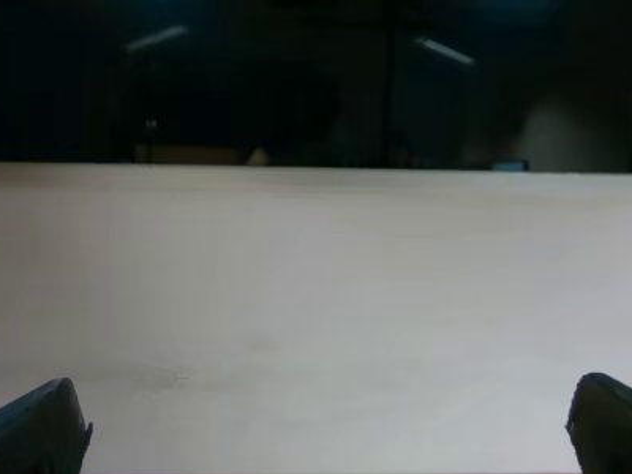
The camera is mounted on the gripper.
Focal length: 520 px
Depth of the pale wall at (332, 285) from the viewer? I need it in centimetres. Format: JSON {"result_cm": 64.1}
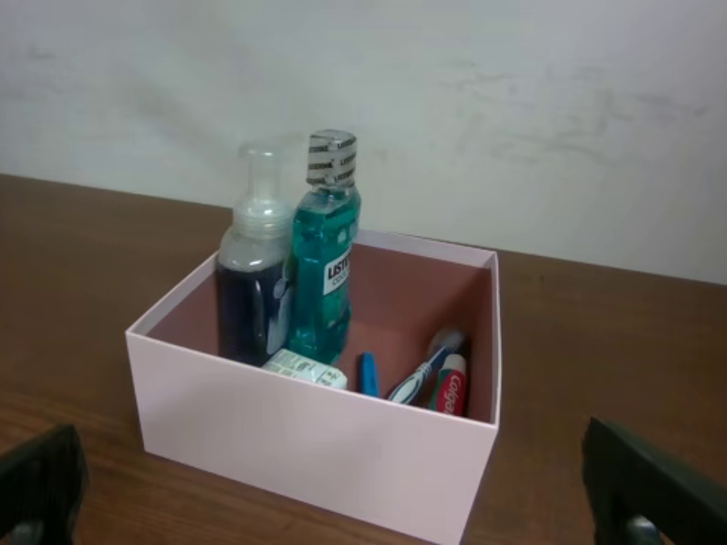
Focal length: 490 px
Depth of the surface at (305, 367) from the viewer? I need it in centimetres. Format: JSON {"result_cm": 33.9}
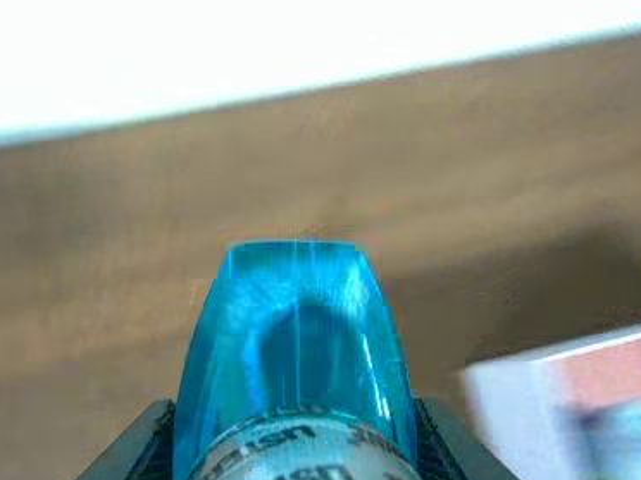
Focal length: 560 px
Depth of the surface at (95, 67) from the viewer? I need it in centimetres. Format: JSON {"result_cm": 32.1}
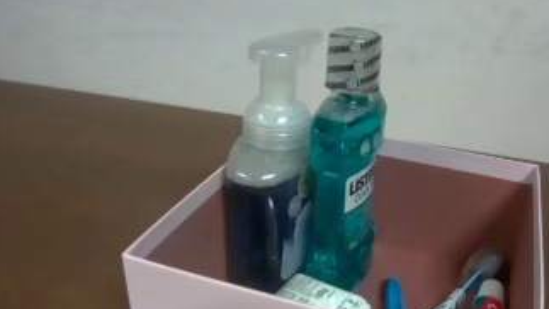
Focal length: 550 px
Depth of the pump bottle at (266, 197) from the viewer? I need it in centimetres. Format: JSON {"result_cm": 33.0}
